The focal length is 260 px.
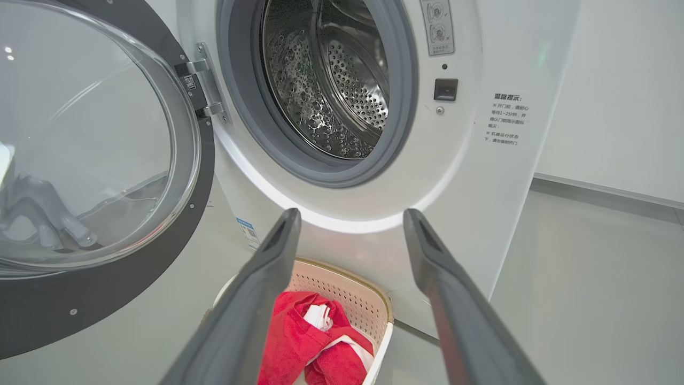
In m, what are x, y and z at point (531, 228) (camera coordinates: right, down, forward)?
(0.514, 0.049, 0.696)

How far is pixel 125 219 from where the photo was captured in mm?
366

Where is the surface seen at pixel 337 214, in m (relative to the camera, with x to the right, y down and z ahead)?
(-0.007, 0.005, 0.437)

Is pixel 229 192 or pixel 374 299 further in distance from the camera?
pixel 229 192

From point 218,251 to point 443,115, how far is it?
70.6 centimetres

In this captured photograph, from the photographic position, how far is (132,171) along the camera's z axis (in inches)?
14.92

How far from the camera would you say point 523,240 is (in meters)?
0.67

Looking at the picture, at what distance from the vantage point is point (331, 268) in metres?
0.48

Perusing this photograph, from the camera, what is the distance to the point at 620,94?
0.57 metres

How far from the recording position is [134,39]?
0.33 m

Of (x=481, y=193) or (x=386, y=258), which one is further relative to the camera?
(x=386, y=258)

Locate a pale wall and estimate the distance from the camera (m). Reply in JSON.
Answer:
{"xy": [614, 96], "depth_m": 0.574}

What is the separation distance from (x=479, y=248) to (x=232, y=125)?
43.9 cm

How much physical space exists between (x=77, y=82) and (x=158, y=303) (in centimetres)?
51.1

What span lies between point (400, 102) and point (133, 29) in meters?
0.36

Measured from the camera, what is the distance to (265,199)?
1.635 feet

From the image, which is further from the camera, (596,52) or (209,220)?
(209,220)

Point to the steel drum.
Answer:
(331,79)

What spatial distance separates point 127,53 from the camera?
333 millimetres
